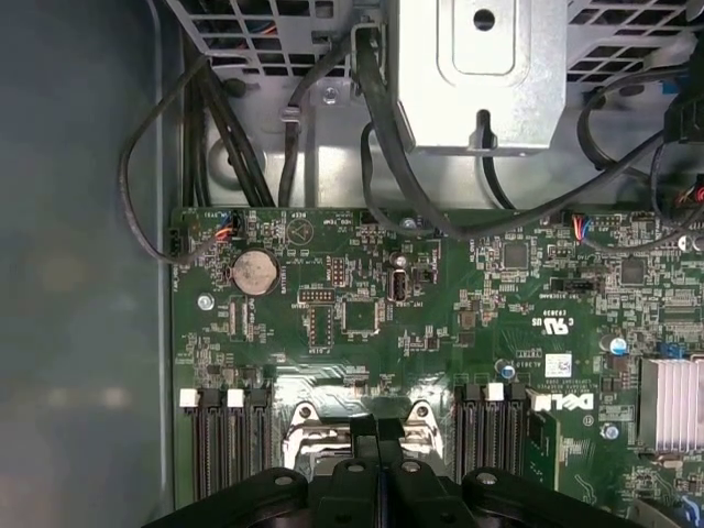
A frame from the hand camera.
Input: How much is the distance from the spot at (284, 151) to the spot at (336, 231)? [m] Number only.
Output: 0.052
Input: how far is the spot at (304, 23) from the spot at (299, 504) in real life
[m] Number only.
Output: 0.159
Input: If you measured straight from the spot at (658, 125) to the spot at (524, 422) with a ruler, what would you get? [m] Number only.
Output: 0.169
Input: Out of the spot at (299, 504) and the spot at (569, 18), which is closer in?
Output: spot at (299, 504)
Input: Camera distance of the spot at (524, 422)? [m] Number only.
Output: 0.207
